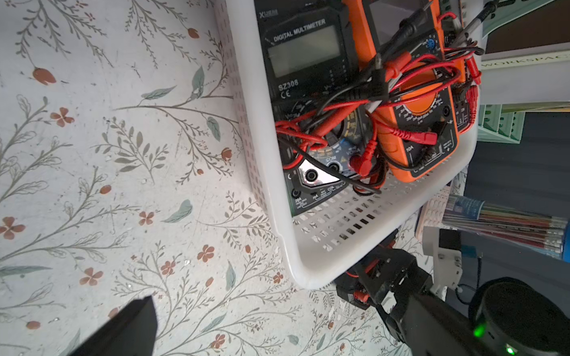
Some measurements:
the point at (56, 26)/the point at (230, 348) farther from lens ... The point at (230, 348)
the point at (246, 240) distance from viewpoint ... 30 cm
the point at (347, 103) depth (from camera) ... 19 cm
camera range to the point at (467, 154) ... 37 cm
